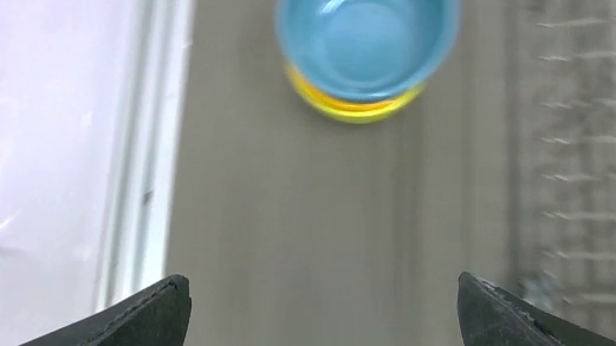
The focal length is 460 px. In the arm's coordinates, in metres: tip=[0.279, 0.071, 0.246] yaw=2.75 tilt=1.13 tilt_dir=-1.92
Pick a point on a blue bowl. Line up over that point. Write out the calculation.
Blue bowl: pixel (368, 10)
Where the gripper would land: (351, 319)
Offset right in the picture ≈ 0.020 m
Offset up in the picture ≈ 0.219 m
Picture right, in the arm's axes = (cos(yaw), sin(yaw)) = (cos(2.75), sin(2.75)) = (-0.924, 0.382)
Picture up, in the arm's axes = (-sin(yaw), cos(yaw)) = (-0.382, -0.924)
Move = offset right · picture right + offset up · picture up = 0.020 · (-0.924, 0.382) + 0.219 · (-0.382, -0.924) = (-0.102, -0.195) m
Goal = tip + move = (0.279, 0.071) + (-0.102, -0.195) = (0.177, -0.124) m
Length of the move = √((-0.102)² + (-0.195)²) = 0.220 m
Lined up before the move (within 0.02 m)? 0.220 ≥ 0.02, so no
